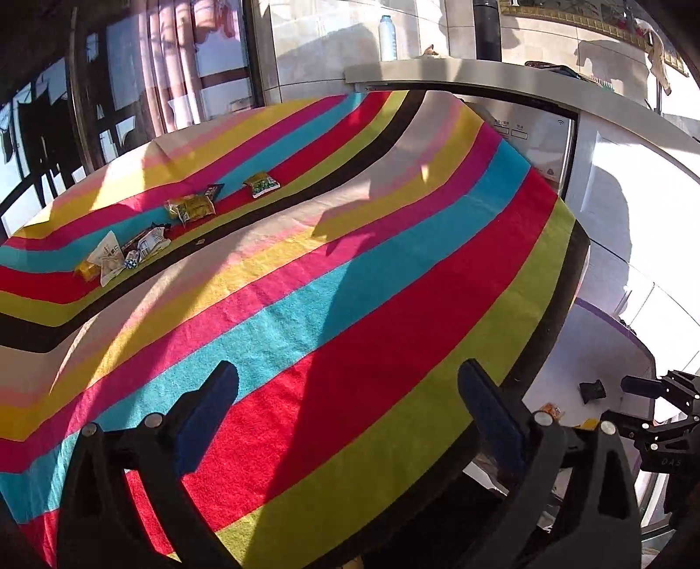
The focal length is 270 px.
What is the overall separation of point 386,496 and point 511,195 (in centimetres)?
41.9

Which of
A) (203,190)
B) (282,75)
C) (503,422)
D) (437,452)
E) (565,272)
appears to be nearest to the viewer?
(503,422)

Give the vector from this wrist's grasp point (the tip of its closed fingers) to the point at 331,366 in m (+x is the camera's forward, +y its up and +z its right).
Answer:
(0.044, -0.017, -0.011)

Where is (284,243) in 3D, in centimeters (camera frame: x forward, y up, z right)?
(30.1, 5.1, -7.4)

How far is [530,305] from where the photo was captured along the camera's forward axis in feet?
0.643

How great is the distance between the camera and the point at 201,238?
0.340m

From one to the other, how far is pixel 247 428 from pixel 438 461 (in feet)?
0.372

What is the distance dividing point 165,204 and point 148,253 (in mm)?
149

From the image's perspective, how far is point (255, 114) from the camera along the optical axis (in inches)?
18.59

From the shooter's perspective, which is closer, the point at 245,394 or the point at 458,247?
the point at 245,394

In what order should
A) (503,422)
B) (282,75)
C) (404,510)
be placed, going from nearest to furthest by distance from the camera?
1. (503,422)
2. (404,510)
3. (282,75)

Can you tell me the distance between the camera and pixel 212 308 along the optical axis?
226 millimetres

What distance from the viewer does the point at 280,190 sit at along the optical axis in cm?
44.0

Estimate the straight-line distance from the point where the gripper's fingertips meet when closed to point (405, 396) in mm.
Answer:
52

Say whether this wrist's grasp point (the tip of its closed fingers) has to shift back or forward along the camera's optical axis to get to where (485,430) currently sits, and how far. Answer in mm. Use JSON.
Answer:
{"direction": "back", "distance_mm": 50}

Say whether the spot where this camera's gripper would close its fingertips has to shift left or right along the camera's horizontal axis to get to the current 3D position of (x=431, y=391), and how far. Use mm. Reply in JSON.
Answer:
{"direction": "right", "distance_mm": 51}

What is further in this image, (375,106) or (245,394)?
(375,106)

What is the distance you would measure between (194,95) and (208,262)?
766mm

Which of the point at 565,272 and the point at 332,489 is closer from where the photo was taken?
the point at 332,489

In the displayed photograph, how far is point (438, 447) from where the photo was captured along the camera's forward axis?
0.126 metres

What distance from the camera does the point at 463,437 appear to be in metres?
0.128

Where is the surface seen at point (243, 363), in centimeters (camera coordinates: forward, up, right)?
(17.9, -5.5, -7.6)

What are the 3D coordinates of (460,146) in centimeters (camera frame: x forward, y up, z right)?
(39.0, 24.4, 19.3)

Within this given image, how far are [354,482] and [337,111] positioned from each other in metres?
0.645

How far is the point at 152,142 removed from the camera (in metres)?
0.365

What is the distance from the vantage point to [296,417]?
0.484ft

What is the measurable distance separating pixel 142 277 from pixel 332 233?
26.3 cm
